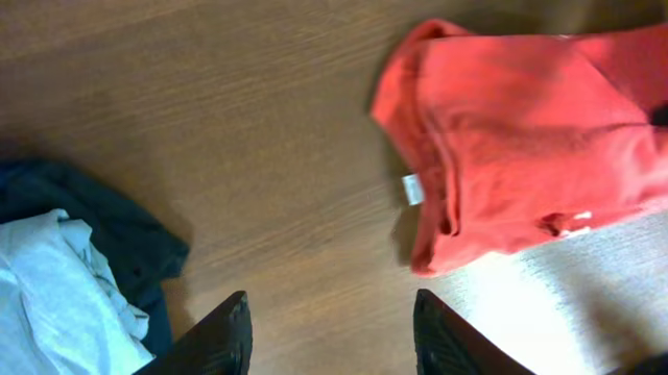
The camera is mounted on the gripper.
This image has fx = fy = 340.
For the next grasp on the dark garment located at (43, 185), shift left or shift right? Left
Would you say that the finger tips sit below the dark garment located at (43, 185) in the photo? Yes
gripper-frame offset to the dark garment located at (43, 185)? Left 23.9 cm, then down 4.7 cm, then forward 17.6 cm
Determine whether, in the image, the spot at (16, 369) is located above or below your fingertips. Below
